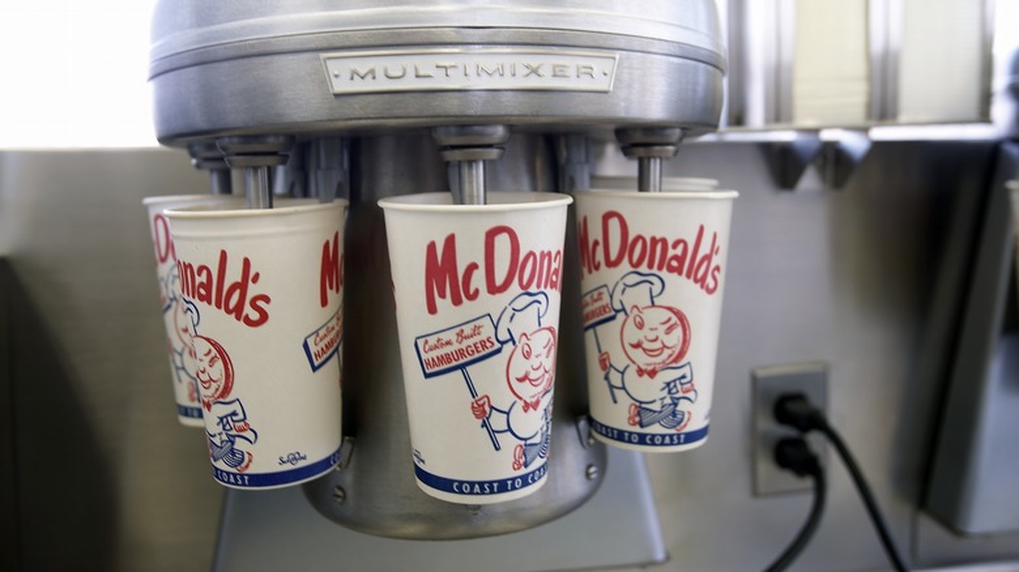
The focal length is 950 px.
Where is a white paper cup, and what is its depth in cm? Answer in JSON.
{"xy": [478, 338], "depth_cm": 43.8}
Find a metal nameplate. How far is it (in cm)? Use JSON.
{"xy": [470, 69], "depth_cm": 42.6}
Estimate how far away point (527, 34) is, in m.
0.430
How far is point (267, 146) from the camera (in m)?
0.467
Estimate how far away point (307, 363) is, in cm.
47.6
